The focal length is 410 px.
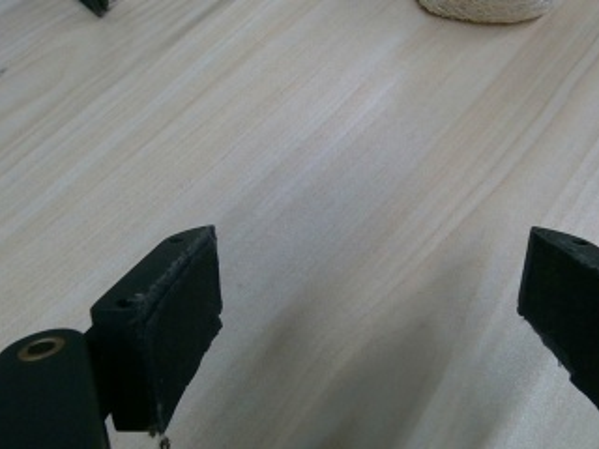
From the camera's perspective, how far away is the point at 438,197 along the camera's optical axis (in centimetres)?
14.1

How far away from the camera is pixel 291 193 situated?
14.7cm

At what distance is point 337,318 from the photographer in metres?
0.130

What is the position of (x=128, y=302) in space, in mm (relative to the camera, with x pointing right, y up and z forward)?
(-28, -13, 70)

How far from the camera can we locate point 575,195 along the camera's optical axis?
0.136m

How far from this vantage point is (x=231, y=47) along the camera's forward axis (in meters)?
0.174

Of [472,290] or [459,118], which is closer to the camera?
[472,290]

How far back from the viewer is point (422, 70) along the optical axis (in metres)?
0.162

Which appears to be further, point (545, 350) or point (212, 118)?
point (212, 118)

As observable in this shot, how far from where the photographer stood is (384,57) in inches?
6.51

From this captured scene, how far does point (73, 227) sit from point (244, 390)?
0.084 m

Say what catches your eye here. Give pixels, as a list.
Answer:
- twine ball (485, 10)

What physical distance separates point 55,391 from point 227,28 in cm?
16.2

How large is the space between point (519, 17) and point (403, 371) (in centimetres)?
14.9

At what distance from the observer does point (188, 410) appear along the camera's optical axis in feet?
0.411

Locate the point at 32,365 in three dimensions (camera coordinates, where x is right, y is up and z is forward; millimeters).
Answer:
(-38, -20, 62)

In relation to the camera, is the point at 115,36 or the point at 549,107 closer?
the point at 549,107

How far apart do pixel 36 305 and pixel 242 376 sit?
74mm
